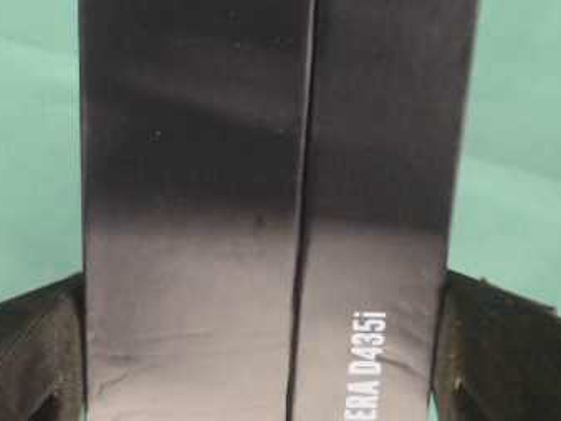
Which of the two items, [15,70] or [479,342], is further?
[15,70]

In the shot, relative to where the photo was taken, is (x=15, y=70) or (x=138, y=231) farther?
(x=15, y=70)

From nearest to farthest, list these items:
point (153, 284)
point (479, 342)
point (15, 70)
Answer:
1. point (479, 342)
2. point (153, 284)
3. point (15, 70)

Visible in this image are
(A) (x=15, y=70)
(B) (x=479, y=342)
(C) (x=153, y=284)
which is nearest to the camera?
(B) (x=479, y=342)

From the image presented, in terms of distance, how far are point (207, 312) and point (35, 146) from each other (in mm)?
336

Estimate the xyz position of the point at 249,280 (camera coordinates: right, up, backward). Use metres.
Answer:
(-0.004, -0.010, -0.152)

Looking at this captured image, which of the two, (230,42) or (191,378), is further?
(191,378)

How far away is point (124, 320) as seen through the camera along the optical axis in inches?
6.07

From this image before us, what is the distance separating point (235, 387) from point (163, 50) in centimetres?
5.2

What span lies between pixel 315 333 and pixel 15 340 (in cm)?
4.7

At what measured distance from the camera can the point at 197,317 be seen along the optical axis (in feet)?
0.507

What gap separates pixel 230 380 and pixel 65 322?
1.09 inches

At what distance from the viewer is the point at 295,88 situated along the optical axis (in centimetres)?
14.1

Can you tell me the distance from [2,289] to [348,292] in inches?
14.49

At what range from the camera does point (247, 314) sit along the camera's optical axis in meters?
0.155

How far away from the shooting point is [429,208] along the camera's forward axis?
0.149 metres

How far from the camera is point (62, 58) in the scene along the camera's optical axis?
461mm

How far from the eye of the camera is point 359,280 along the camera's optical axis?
0.153 metres

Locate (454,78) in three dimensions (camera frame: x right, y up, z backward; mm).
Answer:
(23, 17, -143)

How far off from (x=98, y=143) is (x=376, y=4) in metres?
0.040

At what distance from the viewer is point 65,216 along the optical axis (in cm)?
48.3

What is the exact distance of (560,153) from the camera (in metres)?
0.476

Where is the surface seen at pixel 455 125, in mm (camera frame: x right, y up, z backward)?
(23, 11, -145)
